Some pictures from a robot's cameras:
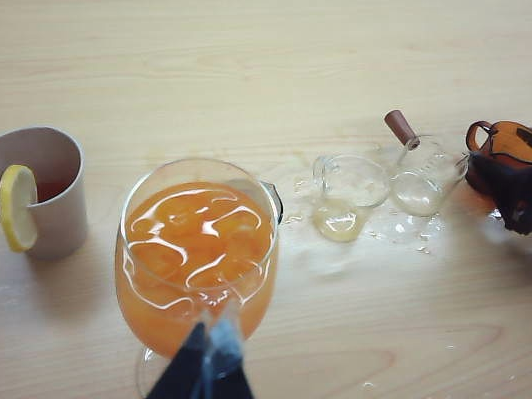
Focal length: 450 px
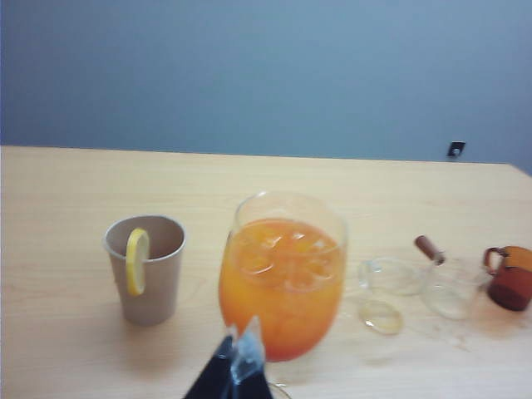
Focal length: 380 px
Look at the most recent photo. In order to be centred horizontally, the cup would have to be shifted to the right.
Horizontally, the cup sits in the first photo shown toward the right.
